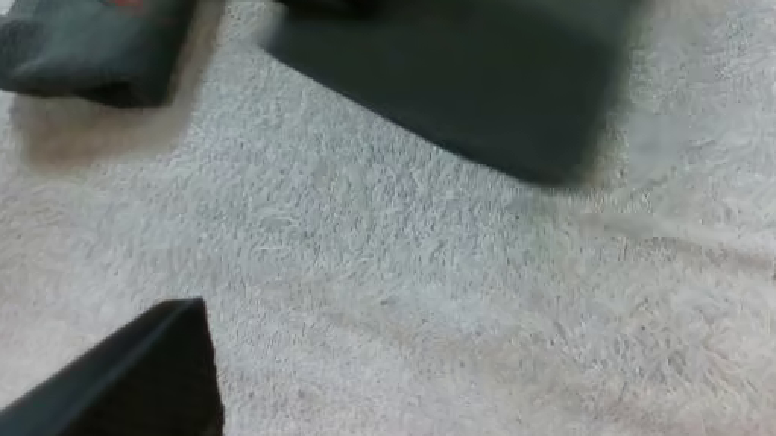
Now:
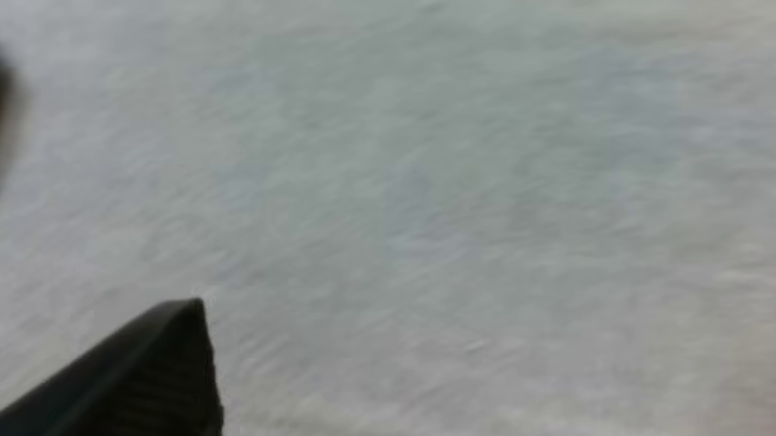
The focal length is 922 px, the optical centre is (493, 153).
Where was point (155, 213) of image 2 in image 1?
hidden
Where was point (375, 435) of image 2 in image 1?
[592, 222]
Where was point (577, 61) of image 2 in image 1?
out of view
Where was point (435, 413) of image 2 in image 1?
[650, 203]
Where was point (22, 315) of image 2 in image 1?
[247, 121]
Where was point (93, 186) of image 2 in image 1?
hidden
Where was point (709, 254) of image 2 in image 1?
out of view
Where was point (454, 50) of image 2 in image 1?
out of view
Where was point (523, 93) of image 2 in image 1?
out of view
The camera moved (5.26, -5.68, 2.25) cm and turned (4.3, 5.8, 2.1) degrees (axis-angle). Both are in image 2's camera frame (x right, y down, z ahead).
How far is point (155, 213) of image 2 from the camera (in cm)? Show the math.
In image 1: hidden, so can't triangulate
Depth by eye ≈ 47.4 cm
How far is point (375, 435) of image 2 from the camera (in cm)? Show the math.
In image 1: (592, 222)
Lens distortion: small
With the camera's turn undone = (592, 222) rotated by (-4.3, -5.8, -2.1) degrees = (502, 290)
Disparity in y = 290 - 435 = -145 px
Pixels from centre = 290 - 153 = 137 px
Depth = (focal length × move down - pixels from centre × move ahead) / disparity = (922 × (-5.68) - 137 × 2.25) / (-145) = (-5236.96 - 308.25) / (-145) = -5545.21 / (-145) = 38.2 cm
